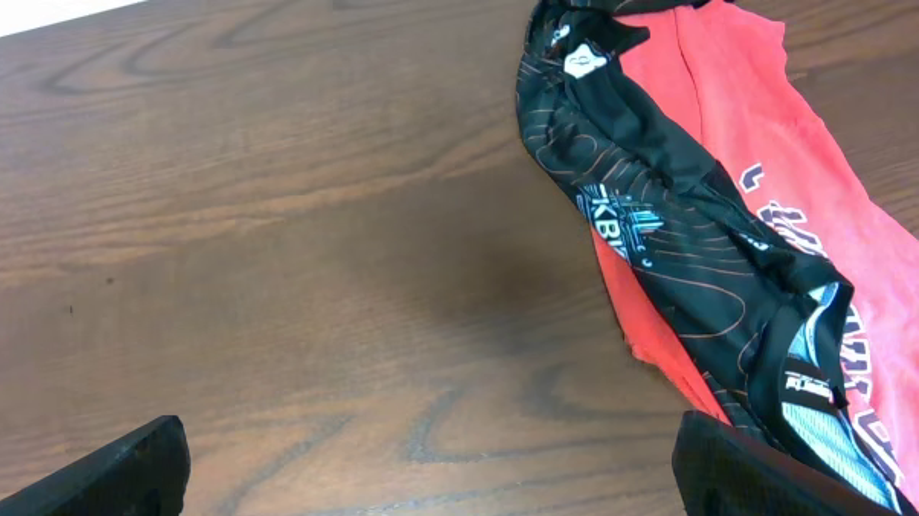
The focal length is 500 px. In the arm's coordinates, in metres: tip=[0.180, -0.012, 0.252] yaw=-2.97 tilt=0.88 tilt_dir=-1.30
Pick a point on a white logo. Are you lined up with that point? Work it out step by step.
White logo: at (585, 61)
Going straight down, the gripper lands at: (471, 492)
Gap right in the image ~ 0.106 m
Gap up in the image ~ 0.332 m
Image right, in the arm's axes = (cos(yaw), sin(yaw)) = (cos(-2.97), sin(-2.97)) = (-0.985, -0.171)
Image up, in the arm's axes = (-sin(yaw), cos(yaw)) = (0.171, -0.985)
Move = gap right * image right + gap up * image up = 0.106 * (-0.985, -0.171) + 0.332 * (0.171, -0.985) = (-0.048, -0.345) m
Target = tip + move = (0.180, -0.012) + (-0.048, -0.345) = (0.132, -0.357) m
Length of the move = sqrt((-0.048)**2 + (-0.345)**2) = 0.348 m
Lined up (within 0.02 m)? 0.348 >= 0.02, so no
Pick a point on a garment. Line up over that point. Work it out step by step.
Garment: at (751, 296)
Going straight down, the gripper lands at: (471, 492)
Gap right in the image ~ 0.187 m
Gap up in the image ~ 0.116 m
Image right, in the arm's axes = (cos(yaw), sin(yaw)) = (cos(-2.97), sin(-2.97)) = (-0.985, -0.171)
Image up, in the arm's axes = (-sin(yaw), cos(yaw)) = (0.171, -0.985)
Move = gap right * image right + gap up * image up = 0.187 * (-0.985, -0.171) + 0.116 * (0.171, -0.985) = (-0.164, -0.146) m
Target = tip + move = (0.180, -0.012) + (-0.164, -0.146) = (0.016, -0.158) m
Length of the move = sqrt((-0.164)**2 + (-0.146)**2) = 0.220 m
Already lined up (within 0.02 m)? 0.220 >= 0.02, so no
